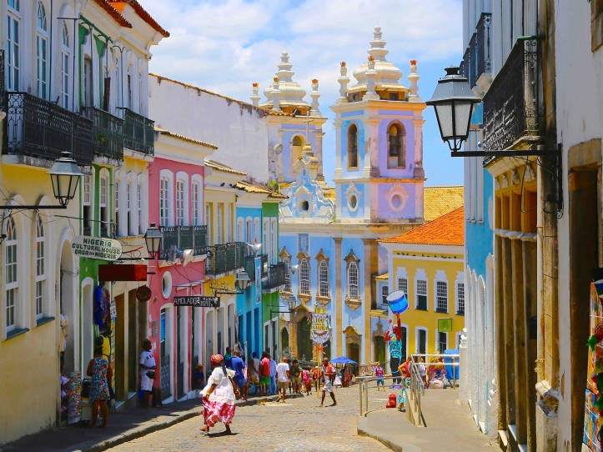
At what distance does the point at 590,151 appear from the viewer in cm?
737

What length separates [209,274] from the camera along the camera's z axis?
27967 millimetres

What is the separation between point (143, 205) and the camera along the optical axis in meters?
22.3

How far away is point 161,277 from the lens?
23634 mm

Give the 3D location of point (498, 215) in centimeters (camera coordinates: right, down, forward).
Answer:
(254, -13, 1386)

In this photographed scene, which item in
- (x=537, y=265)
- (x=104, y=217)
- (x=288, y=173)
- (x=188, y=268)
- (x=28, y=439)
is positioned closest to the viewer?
(x=537, y=265)

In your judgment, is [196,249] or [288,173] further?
[288,173]

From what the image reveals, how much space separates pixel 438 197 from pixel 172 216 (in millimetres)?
37386

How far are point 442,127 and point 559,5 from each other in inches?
56.3

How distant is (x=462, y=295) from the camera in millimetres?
42892

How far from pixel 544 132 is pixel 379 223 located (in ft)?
154

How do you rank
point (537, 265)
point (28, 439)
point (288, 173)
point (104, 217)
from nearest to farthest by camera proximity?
1. point (537, 265)
2. point (28, 439)
3. point (104, 217)
4. point (288, 173)

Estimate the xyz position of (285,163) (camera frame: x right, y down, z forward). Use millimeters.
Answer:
(-957, -3802, 64745)

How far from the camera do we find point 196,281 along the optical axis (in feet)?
88.4

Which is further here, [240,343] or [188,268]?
[240,343]

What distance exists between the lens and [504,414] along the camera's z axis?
44.0ft

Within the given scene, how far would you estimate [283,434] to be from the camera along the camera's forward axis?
55.9 ft

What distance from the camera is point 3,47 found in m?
12.8

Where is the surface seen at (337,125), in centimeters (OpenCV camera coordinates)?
(193, -541, 5780)

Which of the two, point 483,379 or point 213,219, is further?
point 213,219

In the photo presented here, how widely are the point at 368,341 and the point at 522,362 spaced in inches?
1716

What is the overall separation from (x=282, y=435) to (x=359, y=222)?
40269mm

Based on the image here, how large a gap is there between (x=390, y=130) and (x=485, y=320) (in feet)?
134
